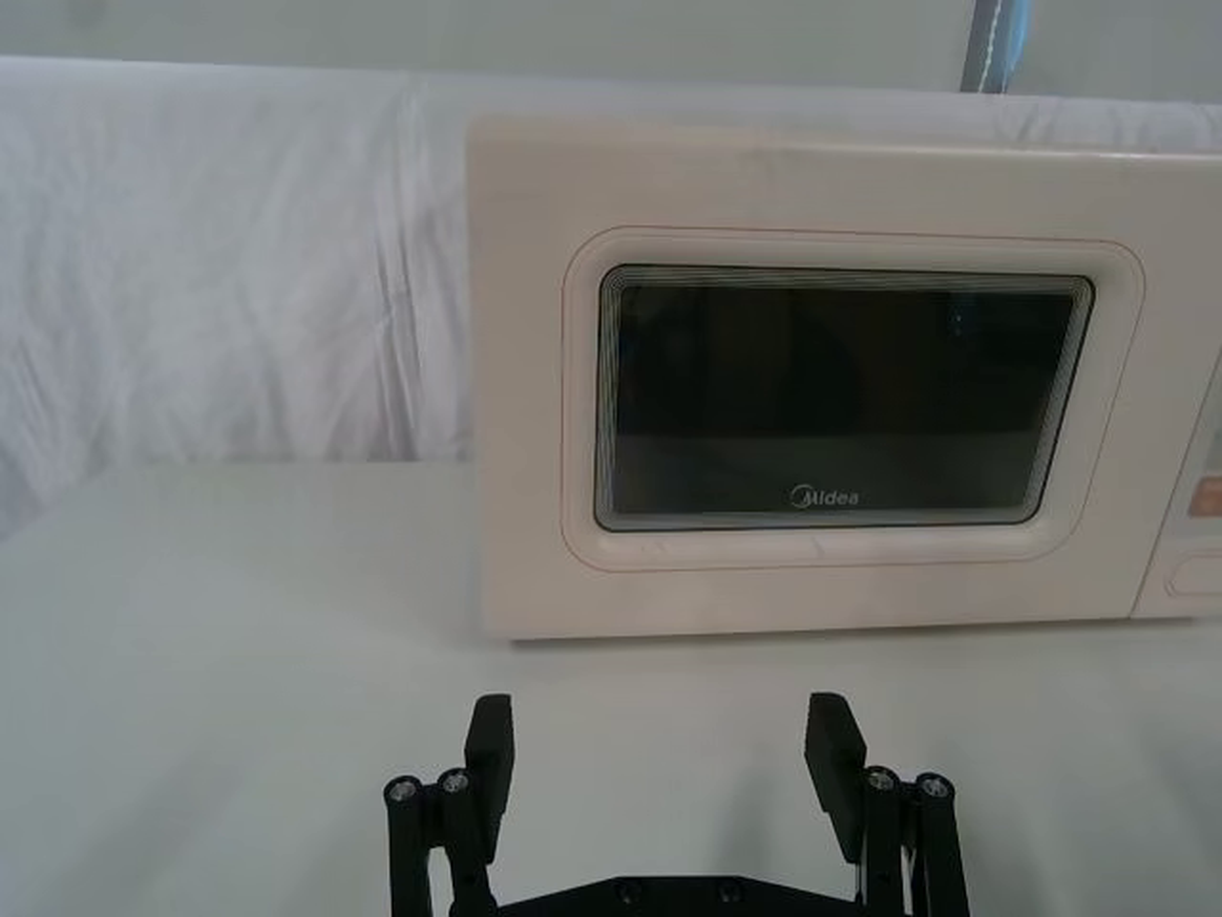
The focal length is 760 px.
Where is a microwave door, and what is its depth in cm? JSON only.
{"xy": [842, 400], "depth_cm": 35.3}
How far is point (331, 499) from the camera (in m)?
0.562
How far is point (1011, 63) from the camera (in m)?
0.848
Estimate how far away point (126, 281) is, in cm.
62.1
